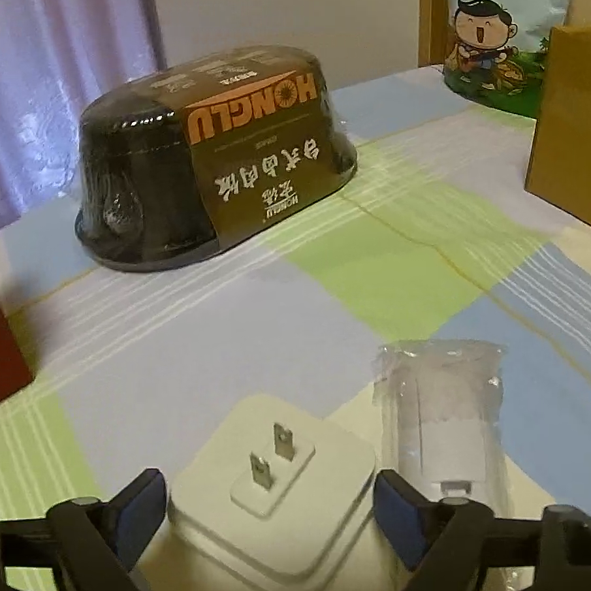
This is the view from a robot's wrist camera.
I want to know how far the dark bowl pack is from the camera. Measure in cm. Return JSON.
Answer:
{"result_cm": 24.1}
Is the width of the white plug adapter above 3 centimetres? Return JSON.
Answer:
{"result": true}
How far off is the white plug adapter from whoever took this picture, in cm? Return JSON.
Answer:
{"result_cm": 14.2}
